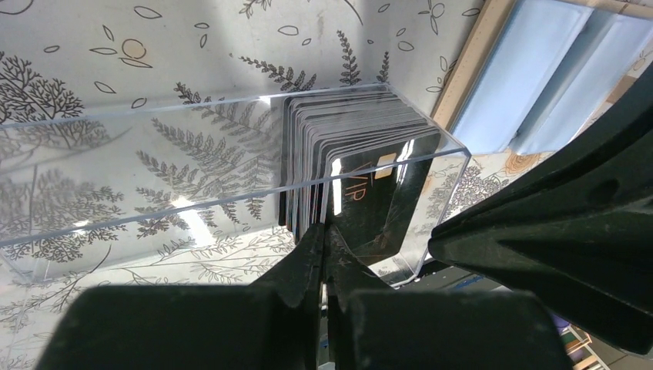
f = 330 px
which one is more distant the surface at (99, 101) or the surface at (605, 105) The surface at (605, 105).
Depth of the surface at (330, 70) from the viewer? Approx. 15 cm.
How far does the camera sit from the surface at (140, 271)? Approx. 19 cm.
